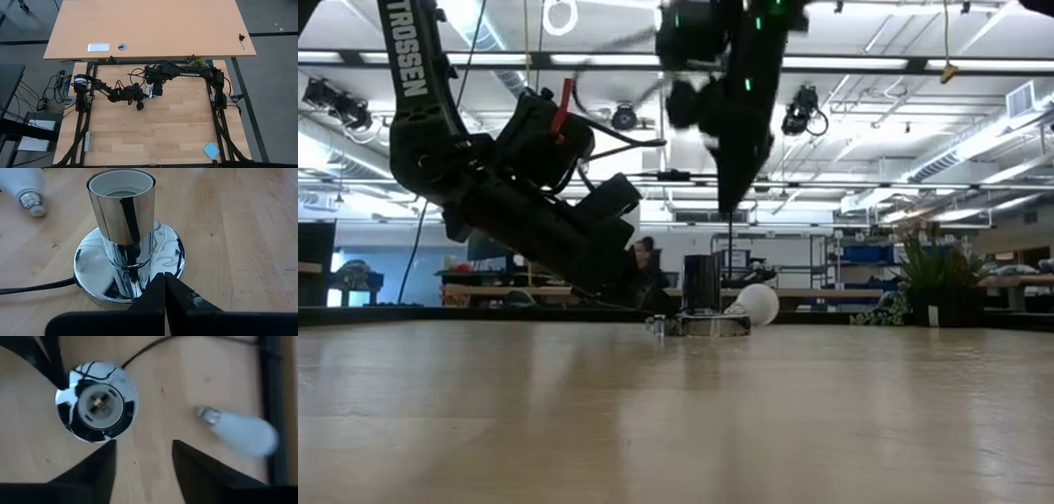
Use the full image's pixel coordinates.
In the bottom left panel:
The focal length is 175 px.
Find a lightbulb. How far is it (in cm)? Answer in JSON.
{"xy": [242, 433], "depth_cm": 26.3}
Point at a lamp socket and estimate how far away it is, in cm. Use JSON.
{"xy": [96, 402], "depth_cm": 22.1}
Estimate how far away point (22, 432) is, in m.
0.216
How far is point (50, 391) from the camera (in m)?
0.216
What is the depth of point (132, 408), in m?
0.233
